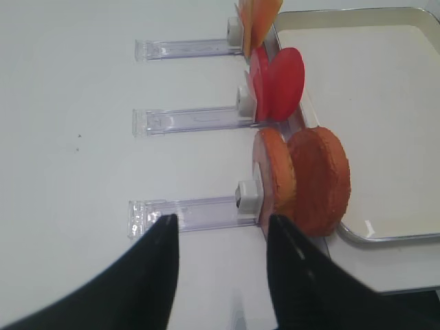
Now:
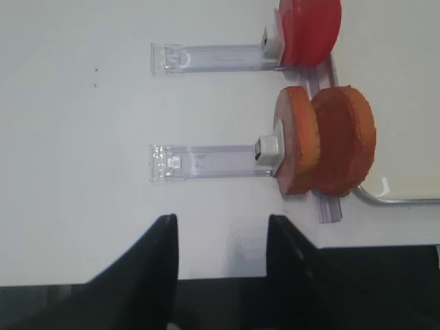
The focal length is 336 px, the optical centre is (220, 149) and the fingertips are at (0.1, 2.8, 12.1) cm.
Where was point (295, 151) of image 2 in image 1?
[273, 185]
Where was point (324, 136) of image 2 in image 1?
[299, 174]
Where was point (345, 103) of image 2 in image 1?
[315, 139]
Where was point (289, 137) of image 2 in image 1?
[265, 174]
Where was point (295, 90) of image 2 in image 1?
[268, 130]
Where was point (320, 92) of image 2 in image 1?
[293, 136]
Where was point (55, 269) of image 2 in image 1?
out of view
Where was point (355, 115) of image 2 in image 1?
[326, 147]
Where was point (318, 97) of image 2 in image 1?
[291, 141]
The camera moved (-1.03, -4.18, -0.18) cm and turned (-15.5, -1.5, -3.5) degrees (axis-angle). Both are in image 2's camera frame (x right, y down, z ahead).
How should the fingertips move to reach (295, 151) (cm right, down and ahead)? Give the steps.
Same point in image 1: (273, 185)
Lens distortion: small
Corrected for the turn = (273, 185) rotated by (15.5, 1.5, 3.5) degrees = (283, 97)
Disparity in y = 97 - 151 = -54 px
Pixels from centre = 97 - 149 = -52 px
Depth = (focal length * move down - pixels from centre * move ahead) / disparity = (336 * (-4.18) - (-52) * (-0.18)) / (-54) = (-1404.48 - 9.36) / (-54) = -1413.84 / (-54) = 26.2 cm
Right of the camera = (x - centre x) * depth / focal length = (295 - 220) * 26.2 / 336 = 5.8 cm
Down from the camera = (y - centre y) * depth / focal length = (151 - 149) * 26.2 / 336 = 0.2 cm
Offset = (right, down, depth) - fingertips = (5.8, 0.2, 26.2) - (0.1, 2.8, 12.1) = (5.7, -2.6, 14.1) cm
Between the fingers? no
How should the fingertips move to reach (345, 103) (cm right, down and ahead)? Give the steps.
Same point in image 1: (315, 139)
Lens distortion: small
Corrected for the turn = (315, 139) rotated by (15.5, 1.5, 3.5) degrees = (332, 51)
Disparity in y = 51 - 103 = -52 px
Pixels from centre = 51 - 149 = -98 px
Depth = (focal length * move down - pixels from centre * move ahead) / disparity = (336 * (-4.18) - (-98) * (-0.18)) / (-52) = (-1404.48 - 17.64) / (-52) = -1422.12 / (-52) = 27.3 cm
Right of the camera = (x - centre x) * depth / focal length = (345 - 220) * 27.3 / 336 = 10.2 cm
Down from the camera = (y - centre y) * depth / focal length = (103 - 149) * 27.3 / 336 = -3.7 cm
Offset = (right, down, depth) - fingertips = (10.2, -3.7, 27.3) - (0.1, 2.8, 12.1) = (10.1, -6.5, 15.2) cm
Between the fingers? no
